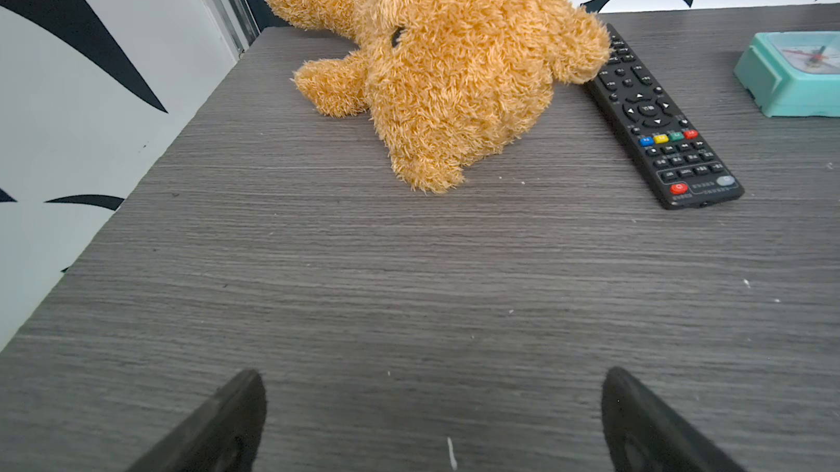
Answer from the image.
Question: Which side should I shove the black remote from, left or right, so it slides out of the frame across the closer side edge?
1) left 2) right
Answer: 1)

Question: Would a small move of the gripper to the camera's left take it farther from the black remote?
1) yes 2) no
Answer: 1)

Question: If the teal clock had to be moved to sit on the centre marker, should it go right or left?
1) right 2) left
Answer: 2)

Question: Scanning this image left to right, as in English, would you reach the teal clock after or before the centre?
1) after 2) before
Answer: 1)

